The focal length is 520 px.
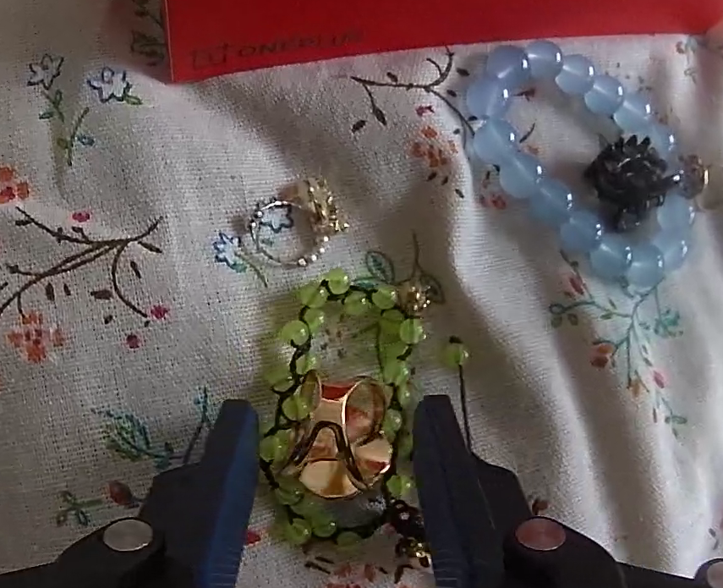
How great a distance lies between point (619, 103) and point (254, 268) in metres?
0.12

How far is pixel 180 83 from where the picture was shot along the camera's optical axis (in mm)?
136

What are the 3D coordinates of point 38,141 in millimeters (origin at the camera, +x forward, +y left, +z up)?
(124, 74, 34)

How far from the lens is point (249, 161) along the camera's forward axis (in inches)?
5.50

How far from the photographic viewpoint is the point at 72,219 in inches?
4.92

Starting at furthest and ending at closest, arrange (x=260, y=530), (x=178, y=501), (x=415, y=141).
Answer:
(x=415, y=141) > (x=260, y=530) > (x=178, y=501)

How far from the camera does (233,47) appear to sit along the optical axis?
0.13 meters

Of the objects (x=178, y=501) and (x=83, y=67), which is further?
(x=83, y=67)

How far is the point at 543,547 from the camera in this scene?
7.6cm

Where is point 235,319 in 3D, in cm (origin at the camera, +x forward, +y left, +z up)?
(13.2, 2.7, -0.6)

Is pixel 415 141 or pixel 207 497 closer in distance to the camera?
pixel 207 497

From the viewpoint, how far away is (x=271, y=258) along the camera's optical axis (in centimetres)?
13.6

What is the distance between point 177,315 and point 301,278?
0.094 ft

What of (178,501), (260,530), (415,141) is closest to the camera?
(178,501)

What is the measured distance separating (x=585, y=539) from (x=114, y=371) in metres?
0.10

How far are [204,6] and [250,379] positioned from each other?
78 mm

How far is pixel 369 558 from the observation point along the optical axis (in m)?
0.13

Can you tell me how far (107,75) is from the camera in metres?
0.13

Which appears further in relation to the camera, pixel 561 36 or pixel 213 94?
pixel 561 36

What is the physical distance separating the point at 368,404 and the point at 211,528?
2.31 inches

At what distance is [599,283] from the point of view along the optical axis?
155 millimetres

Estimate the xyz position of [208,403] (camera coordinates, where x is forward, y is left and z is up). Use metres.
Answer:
(0.127, 0.032, -0.023)

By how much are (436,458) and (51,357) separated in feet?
0.27
